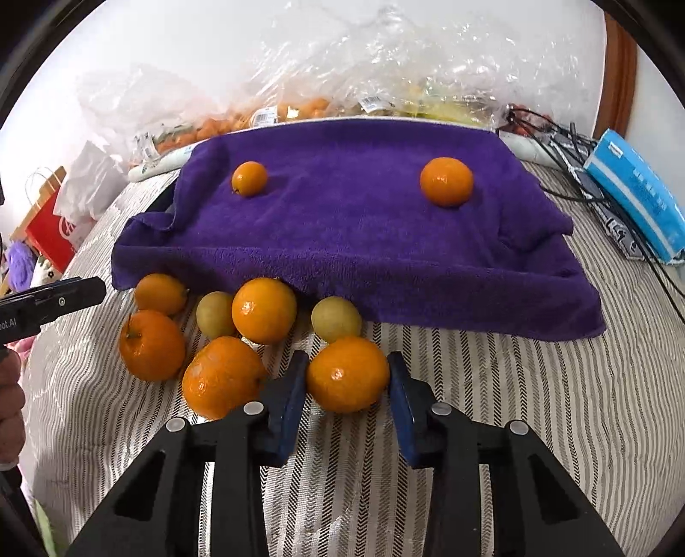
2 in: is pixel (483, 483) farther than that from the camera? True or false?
true
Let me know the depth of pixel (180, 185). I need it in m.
0.211
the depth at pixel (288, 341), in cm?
14.1
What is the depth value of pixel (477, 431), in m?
0.068
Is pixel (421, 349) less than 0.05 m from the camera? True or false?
false
